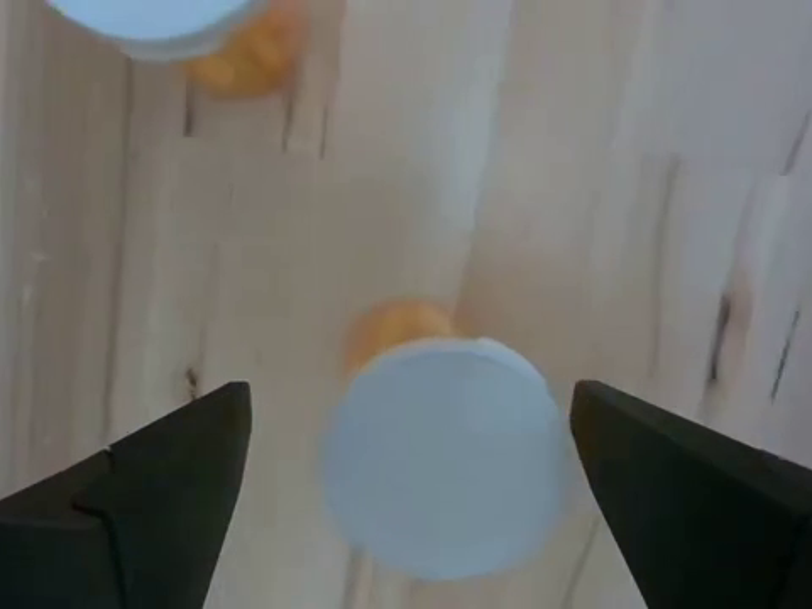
The lateral move that lines the hand up with the white cap at (447, 454) is 0.2 in to the right.
The distance between the camera and the white cap at (447, 454) comes out to 3.8 in.
